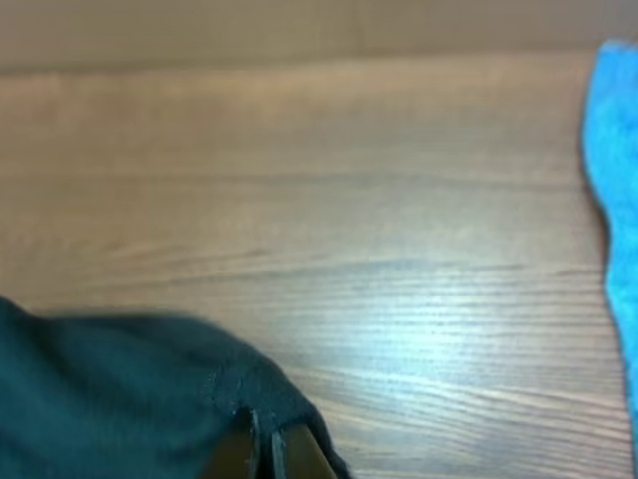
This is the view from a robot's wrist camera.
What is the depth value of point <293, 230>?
around 57.2 centimetres
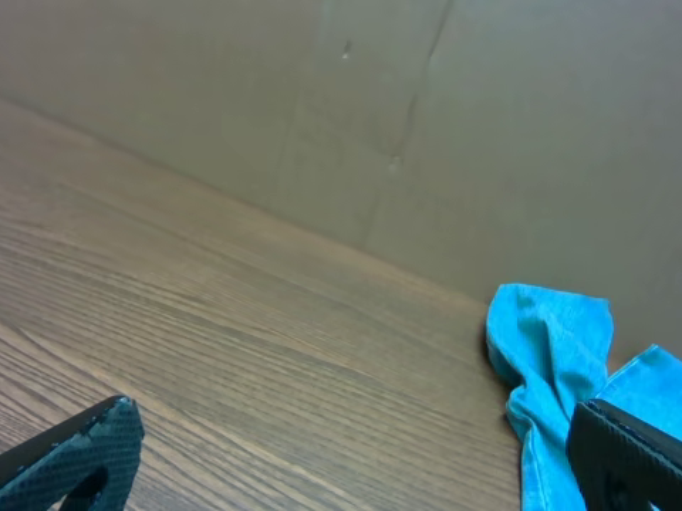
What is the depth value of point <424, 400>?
around 40.5 centimetres
